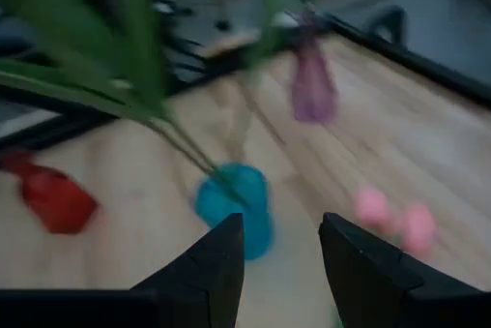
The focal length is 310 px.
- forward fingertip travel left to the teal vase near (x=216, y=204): 14.5 centimeters
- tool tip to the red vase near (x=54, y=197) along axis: 23.7 centimeters
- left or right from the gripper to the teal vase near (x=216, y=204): Left
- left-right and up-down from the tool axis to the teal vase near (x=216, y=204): 4.5 centimeters left; 6.5 centimeters down
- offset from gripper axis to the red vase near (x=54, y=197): 25.0 centimeters left; 10.3 centimeters down
